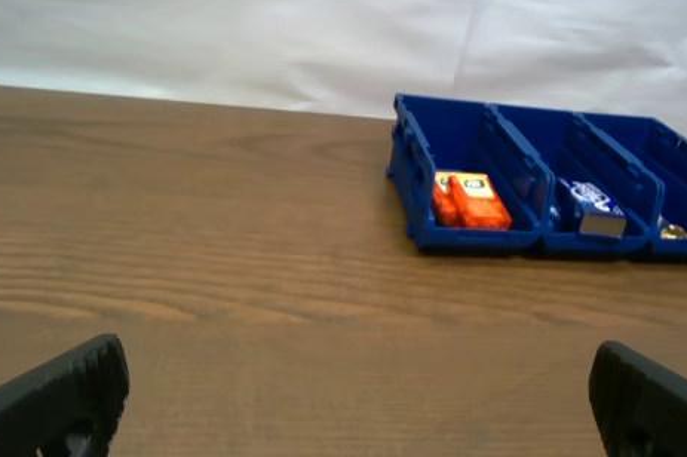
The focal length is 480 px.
- fingers to the orange box located at (482,211) forward along the gripper's axis (cm): 27.3
- the orange box located at (482,211) sideways distance from gripper (cm): 9.0 to the right
